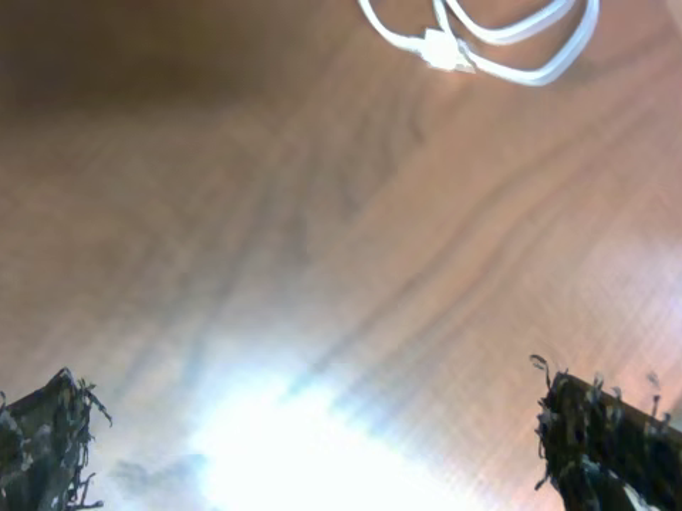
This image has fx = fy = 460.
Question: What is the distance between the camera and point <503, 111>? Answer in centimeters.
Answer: Close to 26.0cm.

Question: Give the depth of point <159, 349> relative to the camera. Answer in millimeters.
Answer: Approximately 200mm.

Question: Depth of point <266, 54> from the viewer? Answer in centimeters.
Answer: Approximately 20.6cm.

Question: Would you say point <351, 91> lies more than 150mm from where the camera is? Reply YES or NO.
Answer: YES.

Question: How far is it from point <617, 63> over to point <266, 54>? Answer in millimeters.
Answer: Just about 217mm.

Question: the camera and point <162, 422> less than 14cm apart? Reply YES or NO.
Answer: NO.

